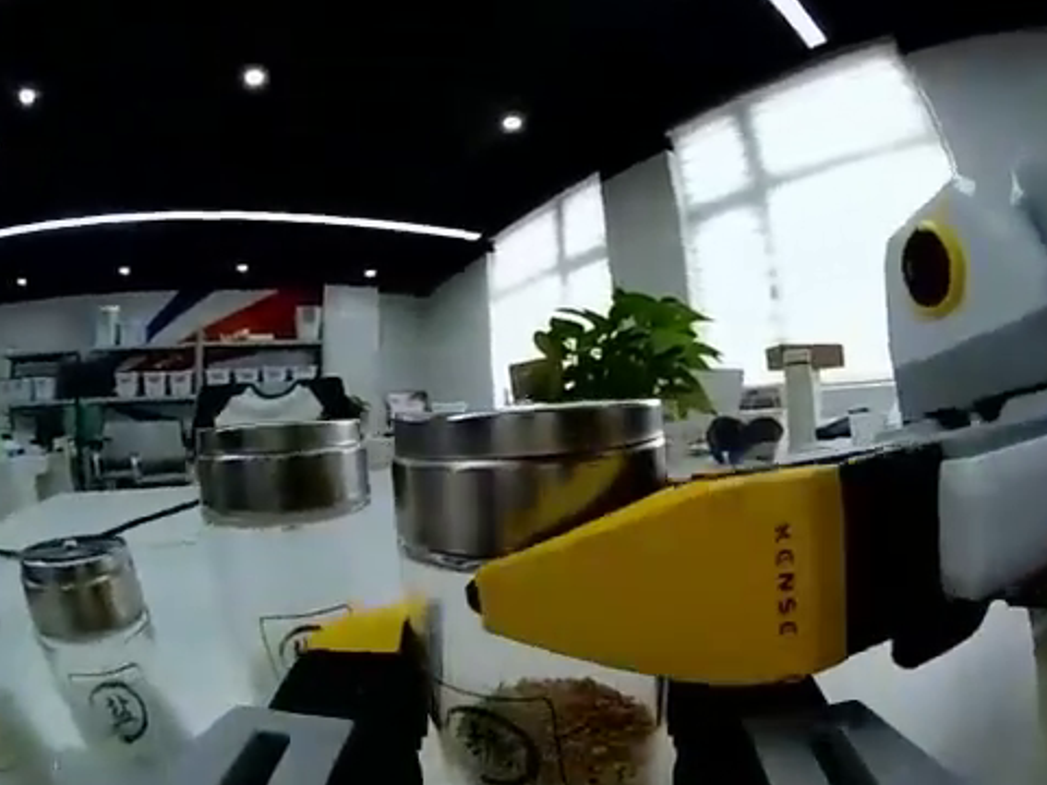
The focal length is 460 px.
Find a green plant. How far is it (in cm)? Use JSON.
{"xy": [638, 347], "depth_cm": 85.4}
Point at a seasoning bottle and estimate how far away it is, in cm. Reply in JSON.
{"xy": [546, 740], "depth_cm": 6.9}
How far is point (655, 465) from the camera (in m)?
0.077
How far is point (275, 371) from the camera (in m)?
4.267
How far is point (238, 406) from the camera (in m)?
1.027
